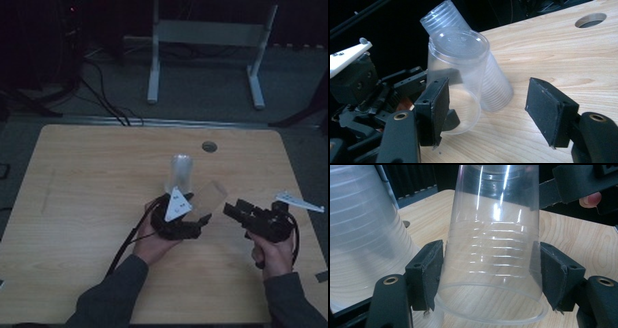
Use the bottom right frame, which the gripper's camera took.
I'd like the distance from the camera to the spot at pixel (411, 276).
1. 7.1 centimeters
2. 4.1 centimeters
1. 7.1 centimeters
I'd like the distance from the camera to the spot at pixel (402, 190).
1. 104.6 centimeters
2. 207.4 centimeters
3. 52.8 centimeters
2. 207.4 centimeters
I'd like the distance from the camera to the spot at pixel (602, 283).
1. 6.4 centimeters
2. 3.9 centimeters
1. 6.4 centimeters
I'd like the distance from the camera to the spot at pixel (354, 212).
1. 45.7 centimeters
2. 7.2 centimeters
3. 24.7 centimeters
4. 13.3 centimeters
2. 7.2 centimeters
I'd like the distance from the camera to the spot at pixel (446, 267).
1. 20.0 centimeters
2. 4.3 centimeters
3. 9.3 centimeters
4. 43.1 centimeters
3. 9.3 centimeters
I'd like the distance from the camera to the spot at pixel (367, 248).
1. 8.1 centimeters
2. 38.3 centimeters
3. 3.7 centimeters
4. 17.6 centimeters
1. 8.1 centimeters
